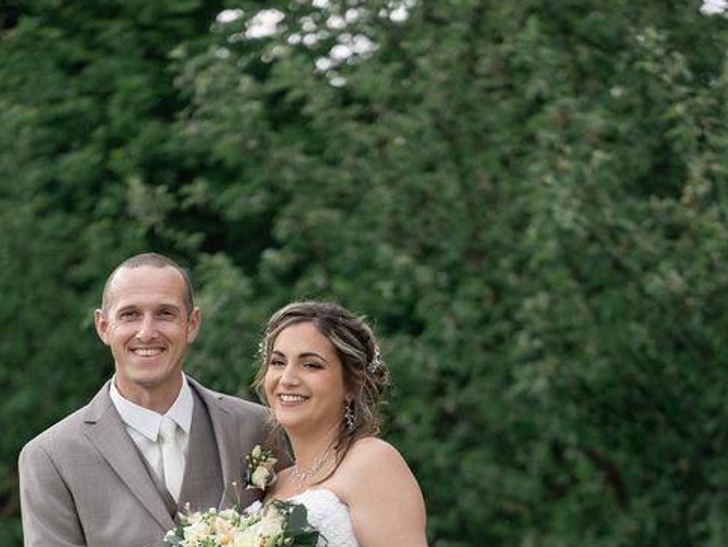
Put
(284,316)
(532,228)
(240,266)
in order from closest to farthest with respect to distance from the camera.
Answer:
1. (284,316)
2. (532,228)
3. (240,266)

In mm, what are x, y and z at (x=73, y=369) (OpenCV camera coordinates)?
(-1363, 450, 9620)

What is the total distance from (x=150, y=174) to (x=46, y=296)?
39.6 inches

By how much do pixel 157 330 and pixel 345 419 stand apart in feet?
1.54

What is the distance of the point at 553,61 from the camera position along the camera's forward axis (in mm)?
8791

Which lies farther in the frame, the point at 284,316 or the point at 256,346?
the point at 256,346

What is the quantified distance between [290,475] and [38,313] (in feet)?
16.7

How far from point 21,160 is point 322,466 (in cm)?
525

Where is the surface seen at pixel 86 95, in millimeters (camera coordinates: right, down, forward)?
(-1377, -882, 10205)

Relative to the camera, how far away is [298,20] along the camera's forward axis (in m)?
9.79

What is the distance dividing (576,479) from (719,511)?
771 mm

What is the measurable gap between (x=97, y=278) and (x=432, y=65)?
1867 mm

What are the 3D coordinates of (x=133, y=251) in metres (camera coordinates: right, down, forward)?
(-1.06, -0.10, 9.46)

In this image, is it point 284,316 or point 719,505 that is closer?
point 284,316

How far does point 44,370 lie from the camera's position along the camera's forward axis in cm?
957

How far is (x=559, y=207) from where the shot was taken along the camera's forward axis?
323 inches

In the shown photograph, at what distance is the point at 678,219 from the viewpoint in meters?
8.39

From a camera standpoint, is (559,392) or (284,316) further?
(559,392)

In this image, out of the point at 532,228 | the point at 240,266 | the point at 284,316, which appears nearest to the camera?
the point at 284,316

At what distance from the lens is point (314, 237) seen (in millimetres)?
9158

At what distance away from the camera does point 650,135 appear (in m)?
8.99

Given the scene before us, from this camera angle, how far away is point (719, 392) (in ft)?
28.2

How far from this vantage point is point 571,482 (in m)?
9.17
